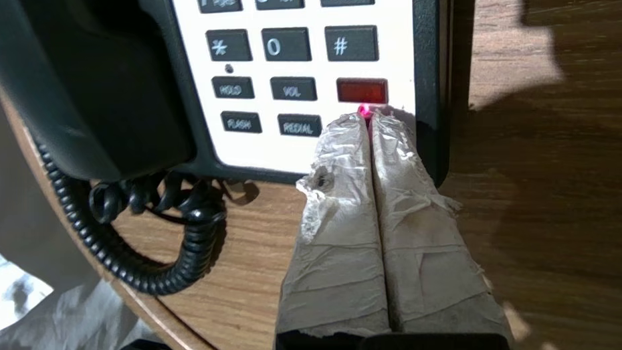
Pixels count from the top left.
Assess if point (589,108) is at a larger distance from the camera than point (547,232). No
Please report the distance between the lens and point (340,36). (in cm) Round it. 11 centimetres
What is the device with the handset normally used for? Making phone calls
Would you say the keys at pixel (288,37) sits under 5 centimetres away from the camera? No
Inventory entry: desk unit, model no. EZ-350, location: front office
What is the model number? EZ-350
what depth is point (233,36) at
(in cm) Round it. 12 centimetres
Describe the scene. A black corded desk telephone with a white keypad panel sits on a wooden surface, with its handset and coiled cord on the left. Gripper fingers wrapped in worn silvery tape reach in from the bottom, with their tips near a red button. Sunlight and shadows fall across the wood.
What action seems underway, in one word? Pressing
